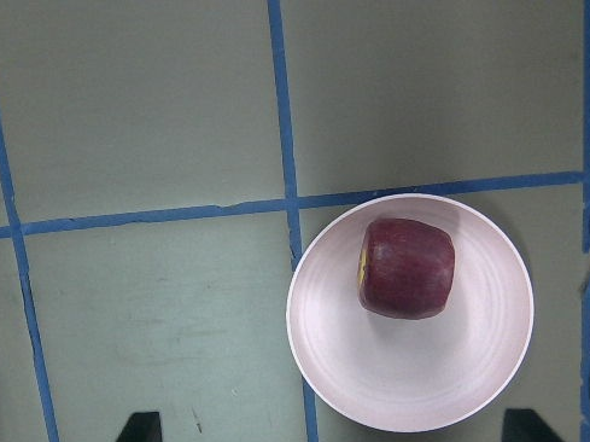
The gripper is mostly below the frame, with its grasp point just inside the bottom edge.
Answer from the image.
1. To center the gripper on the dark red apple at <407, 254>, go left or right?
Right!
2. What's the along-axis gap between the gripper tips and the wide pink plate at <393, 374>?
313 mm along the approach axis.
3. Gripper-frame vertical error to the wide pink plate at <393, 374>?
It's 102 mm down.
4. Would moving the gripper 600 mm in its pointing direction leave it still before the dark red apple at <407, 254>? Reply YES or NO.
NO.
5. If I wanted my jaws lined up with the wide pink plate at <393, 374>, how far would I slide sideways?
Just about 71 mm right.
